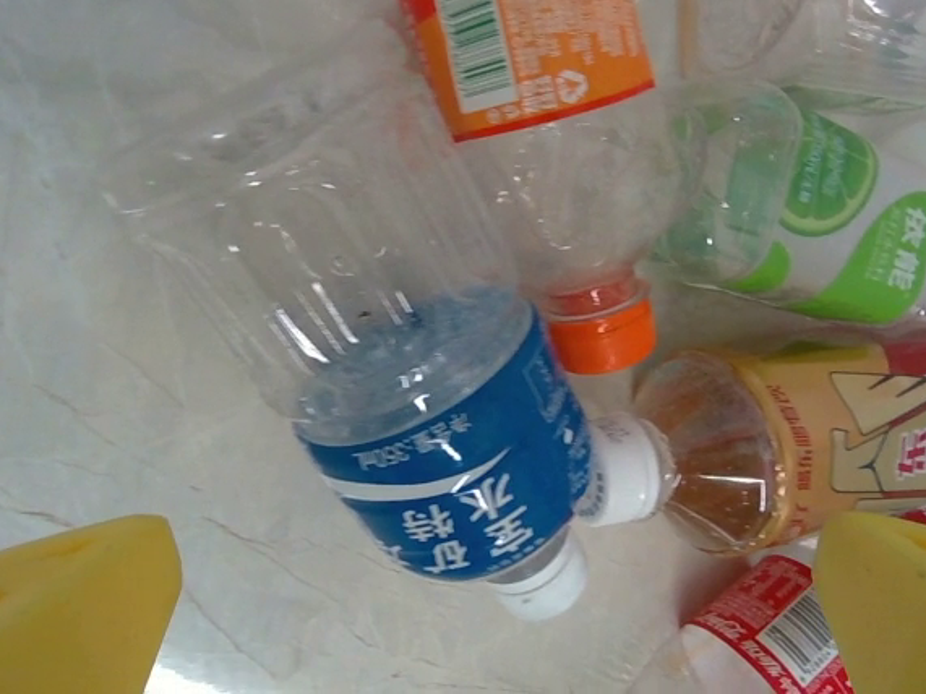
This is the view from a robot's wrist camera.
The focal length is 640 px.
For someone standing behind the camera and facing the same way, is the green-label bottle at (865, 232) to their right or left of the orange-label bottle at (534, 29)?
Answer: Right.
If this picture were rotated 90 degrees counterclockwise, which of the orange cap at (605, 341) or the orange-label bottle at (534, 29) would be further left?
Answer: The orange-label bottle.
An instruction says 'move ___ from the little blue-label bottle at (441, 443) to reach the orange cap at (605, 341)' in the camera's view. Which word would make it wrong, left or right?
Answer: Left.
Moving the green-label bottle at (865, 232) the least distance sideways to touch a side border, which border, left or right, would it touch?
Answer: Right.
